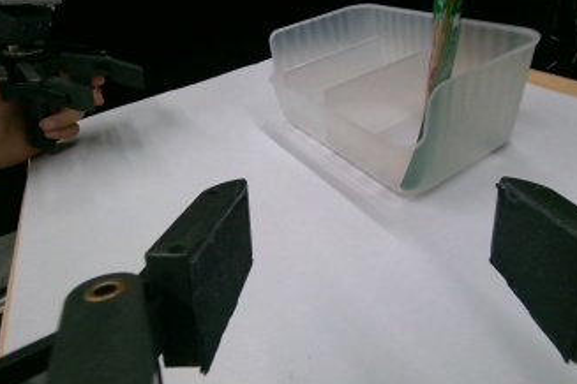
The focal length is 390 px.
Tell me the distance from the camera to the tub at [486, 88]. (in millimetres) roughly 266 mm
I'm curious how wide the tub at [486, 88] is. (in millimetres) roughly 235 mm
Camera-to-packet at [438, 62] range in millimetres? roughly 240 mm
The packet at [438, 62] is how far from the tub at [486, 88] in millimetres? roughly 49 mm
